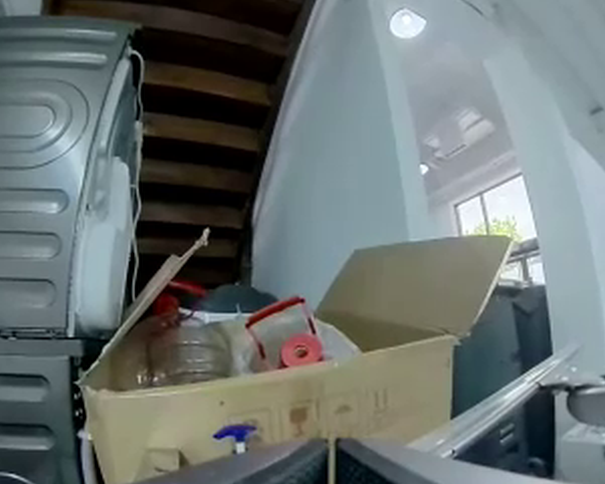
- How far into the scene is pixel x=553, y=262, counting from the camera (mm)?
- 1077 mm
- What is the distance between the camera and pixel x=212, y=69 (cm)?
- 154.8 cm
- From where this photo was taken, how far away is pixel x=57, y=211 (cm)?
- 53.4 cm
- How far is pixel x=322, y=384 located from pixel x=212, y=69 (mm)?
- 1723 mm
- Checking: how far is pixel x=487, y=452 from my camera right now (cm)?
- 79.6 cm
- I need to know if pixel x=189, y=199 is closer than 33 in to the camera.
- no
